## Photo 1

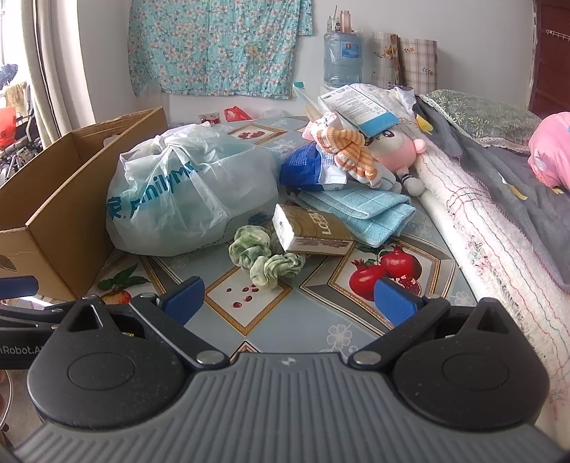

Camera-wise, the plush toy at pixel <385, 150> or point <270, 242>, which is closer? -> Point <270, 242>.
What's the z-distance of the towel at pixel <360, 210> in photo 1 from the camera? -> About 32.2 centimeters.
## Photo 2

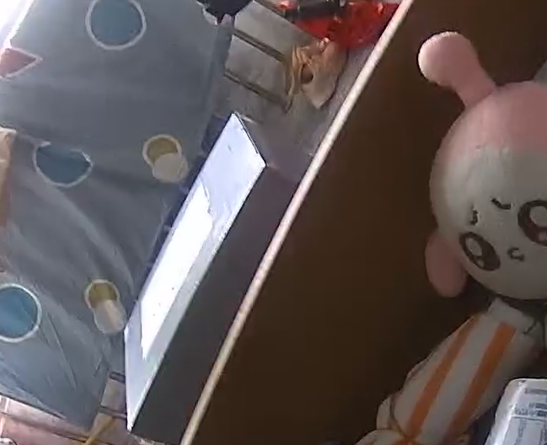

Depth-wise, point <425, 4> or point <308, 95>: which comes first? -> Point <425, 4>.
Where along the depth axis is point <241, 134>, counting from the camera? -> About 128.6 centimeters.
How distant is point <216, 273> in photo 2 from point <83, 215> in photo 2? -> About 129.8 centimeters.
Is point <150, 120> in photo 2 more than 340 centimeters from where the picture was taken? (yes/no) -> No.
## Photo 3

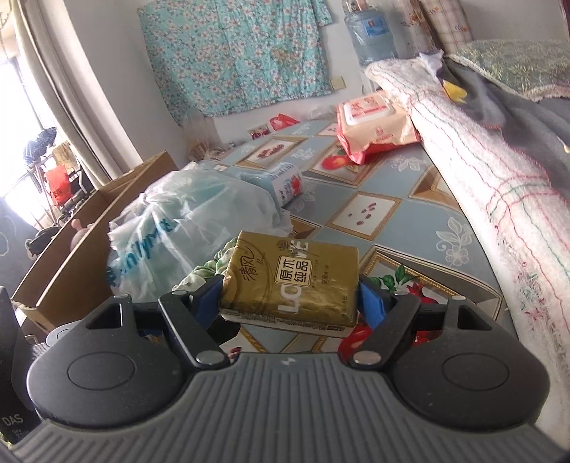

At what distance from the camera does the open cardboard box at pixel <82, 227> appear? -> About 44.9 centimeters.
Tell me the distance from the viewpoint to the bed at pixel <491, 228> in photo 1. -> About 25.3 centimeters.
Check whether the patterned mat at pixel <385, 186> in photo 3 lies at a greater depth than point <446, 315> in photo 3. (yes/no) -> Yes.
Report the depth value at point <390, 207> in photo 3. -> About 29.6 centimeters.
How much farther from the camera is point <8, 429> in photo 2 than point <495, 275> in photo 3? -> 206.7 centimeters.
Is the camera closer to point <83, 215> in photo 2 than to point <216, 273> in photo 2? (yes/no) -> No.
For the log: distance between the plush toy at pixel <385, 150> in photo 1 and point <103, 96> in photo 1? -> About 181.4 centimeters.
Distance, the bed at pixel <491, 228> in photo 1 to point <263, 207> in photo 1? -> About 29.1 centimeters.
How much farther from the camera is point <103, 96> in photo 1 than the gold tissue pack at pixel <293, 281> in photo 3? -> 119.8 centimeters.
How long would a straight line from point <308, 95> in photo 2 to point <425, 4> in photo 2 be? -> About 199.2 centimeters.
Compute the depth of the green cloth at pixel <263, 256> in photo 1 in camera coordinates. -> About 26.8 centimeters.
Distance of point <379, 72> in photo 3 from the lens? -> About 51.7 centimeters.
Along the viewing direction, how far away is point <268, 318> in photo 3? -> About 10.9 centimeters.
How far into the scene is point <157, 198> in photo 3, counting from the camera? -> About 30.0 centimeters.
